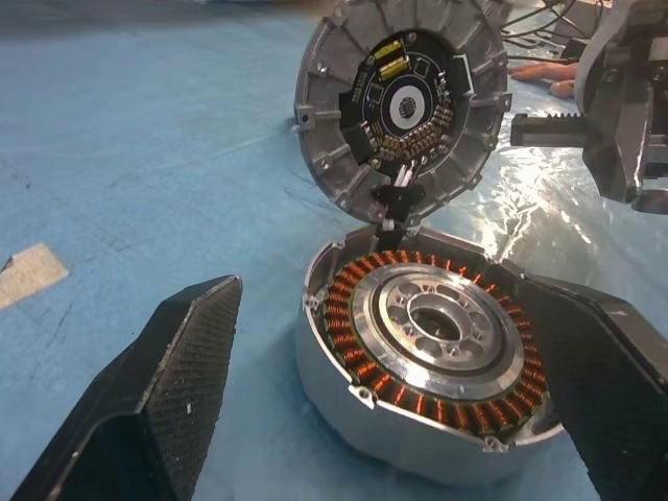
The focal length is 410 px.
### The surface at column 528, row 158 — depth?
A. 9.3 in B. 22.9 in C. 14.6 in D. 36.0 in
C

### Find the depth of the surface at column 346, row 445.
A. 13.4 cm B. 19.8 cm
A

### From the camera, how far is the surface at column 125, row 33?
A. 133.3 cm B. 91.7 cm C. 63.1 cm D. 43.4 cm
D

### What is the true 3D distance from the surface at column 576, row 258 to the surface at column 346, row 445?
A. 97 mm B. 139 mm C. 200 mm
C

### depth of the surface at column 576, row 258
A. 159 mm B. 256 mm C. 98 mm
B

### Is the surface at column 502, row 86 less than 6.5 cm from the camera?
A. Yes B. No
B

